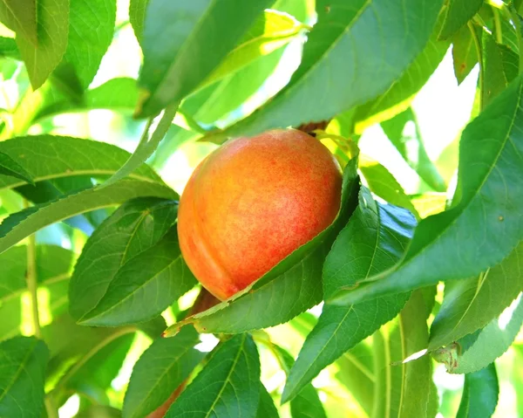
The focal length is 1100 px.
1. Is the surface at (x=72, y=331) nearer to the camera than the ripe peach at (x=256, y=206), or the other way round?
Pretty sure it's the ripe peach at (x=256, y=206).
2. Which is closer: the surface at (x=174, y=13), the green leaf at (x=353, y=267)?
Pretty sure it's the surface at (x=174, y=13).
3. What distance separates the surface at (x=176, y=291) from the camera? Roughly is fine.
About 19 inches from the camera.
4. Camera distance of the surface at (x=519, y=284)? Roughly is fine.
Estimated at 16 inches.
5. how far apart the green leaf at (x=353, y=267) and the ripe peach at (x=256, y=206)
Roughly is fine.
Estimated: 2 inches.
